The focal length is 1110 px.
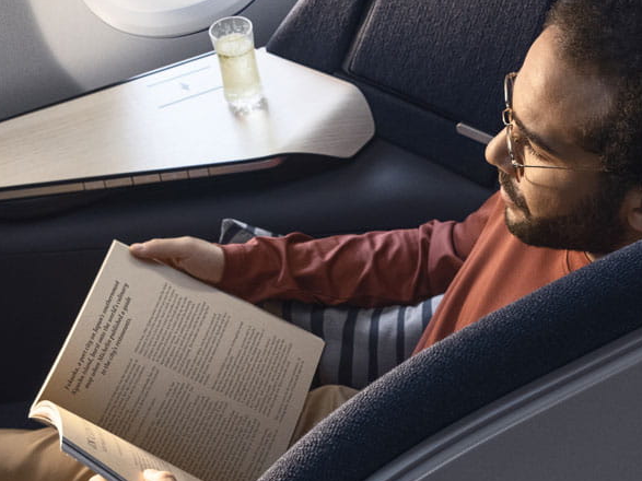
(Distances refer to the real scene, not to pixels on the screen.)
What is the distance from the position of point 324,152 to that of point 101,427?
63 centimetres

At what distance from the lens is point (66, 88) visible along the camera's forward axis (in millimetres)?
2107

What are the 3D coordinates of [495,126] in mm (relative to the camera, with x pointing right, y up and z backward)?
(275, 179, -1729)

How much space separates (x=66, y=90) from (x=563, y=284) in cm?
157

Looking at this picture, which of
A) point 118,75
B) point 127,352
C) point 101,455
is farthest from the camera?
point 118,75

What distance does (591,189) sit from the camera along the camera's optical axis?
1135mm

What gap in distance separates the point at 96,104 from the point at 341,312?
24.8 inches

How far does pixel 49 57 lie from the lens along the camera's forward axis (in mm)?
2046

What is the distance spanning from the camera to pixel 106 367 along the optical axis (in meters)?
1.37

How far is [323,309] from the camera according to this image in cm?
158

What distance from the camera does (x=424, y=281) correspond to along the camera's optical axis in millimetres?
1564

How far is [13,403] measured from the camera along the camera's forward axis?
7.08ft

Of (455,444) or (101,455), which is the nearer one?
(455,444)

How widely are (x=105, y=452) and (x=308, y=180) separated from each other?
72 centimetres

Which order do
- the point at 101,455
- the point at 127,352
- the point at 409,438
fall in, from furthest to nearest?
the point at 127,352
the point at 101,455
the point at 409,438

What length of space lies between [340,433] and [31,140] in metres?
1.28

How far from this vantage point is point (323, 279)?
1.56m

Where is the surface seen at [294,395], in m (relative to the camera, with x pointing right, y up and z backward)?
(-0.03, -0.20, -1.44)

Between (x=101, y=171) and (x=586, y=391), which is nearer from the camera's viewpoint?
(x=586, y=391)

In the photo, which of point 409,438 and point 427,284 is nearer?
point 409,438

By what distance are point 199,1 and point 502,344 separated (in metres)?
1.62

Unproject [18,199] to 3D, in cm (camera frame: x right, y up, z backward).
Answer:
(-46, 6, -174)

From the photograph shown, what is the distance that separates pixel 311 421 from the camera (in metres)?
1.47
